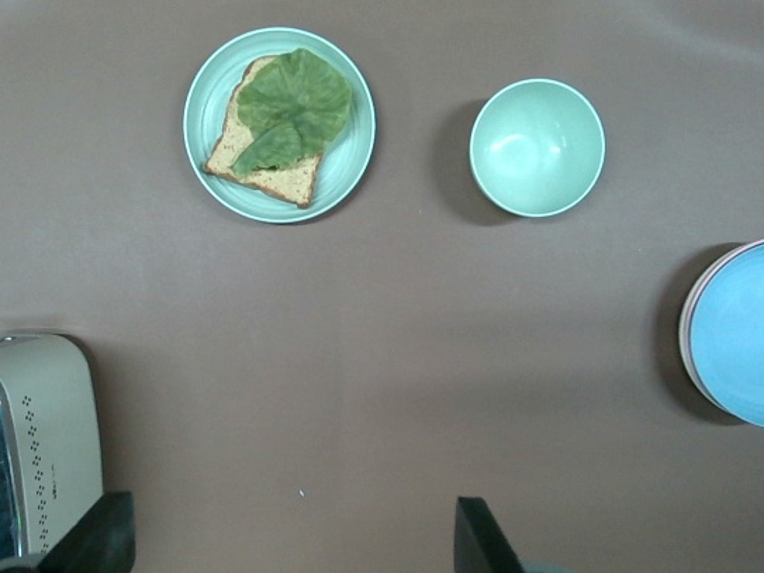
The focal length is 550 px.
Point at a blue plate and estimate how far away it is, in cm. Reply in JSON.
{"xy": [348, 155], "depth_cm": 58.0}
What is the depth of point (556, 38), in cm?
58.3
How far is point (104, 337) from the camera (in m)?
0.606
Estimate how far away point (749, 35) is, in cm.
58.4
